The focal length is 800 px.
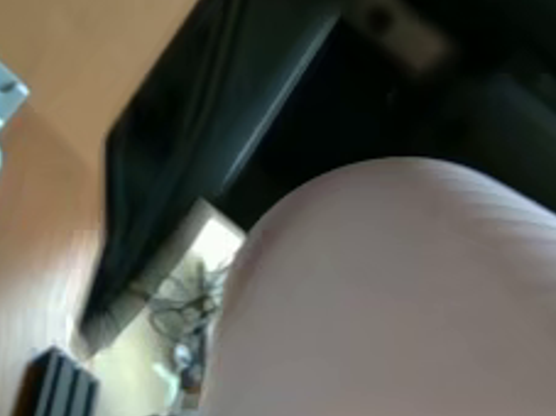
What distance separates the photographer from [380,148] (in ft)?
0.562

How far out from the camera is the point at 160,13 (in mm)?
896

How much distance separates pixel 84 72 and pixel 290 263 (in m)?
0.875

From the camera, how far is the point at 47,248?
815 millimetres

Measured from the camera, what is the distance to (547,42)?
0.522 ft

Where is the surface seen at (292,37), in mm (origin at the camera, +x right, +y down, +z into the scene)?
(2, -28, 133)

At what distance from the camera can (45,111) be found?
3.126ft

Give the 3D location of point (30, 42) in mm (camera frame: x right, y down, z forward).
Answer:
(-291, -194, 906)

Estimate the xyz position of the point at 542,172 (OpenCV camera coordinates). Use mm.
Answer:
(49, -7, 156)

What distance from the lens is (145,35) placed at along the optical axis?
0.909m

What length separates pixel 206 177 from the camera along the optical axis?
11.5cm

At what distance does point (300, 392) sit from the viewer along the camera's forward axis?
72mm

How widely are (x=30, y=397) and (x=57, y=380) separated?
1.23 inches

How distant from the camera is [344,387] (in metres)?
0.070

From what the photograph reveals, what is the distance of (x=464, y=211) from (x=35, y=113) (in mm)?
914
